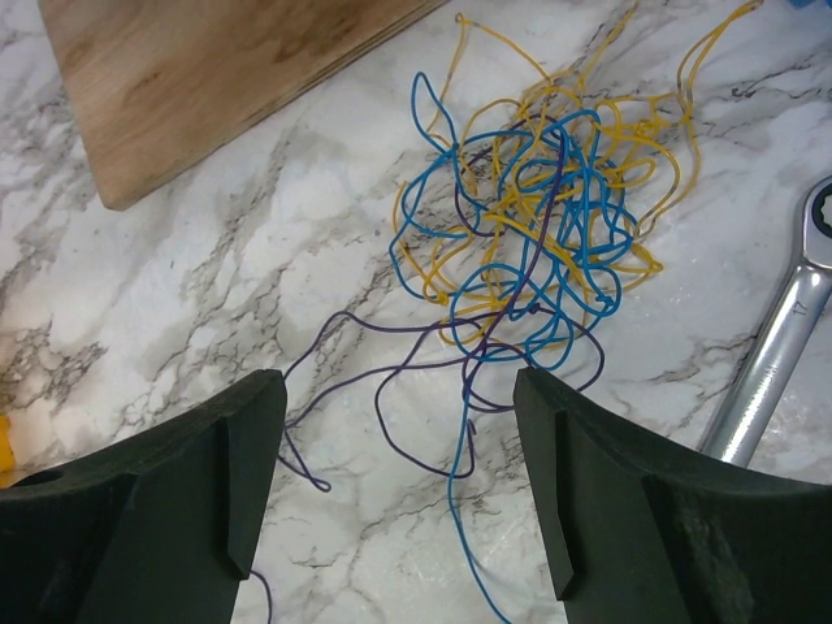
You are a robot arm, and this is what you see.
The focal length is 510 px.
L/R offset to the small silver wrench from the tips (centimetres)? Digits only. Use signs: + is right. 14.4
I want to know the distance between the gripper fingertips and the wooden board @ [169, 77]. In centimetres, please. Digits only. 28.1
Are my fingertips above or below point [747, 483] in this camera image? Above.
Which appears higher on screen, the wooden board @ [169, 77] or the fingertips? The wooden board @ [169, 77].
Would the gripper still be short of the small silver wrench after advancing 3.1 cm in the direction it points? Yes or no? No.
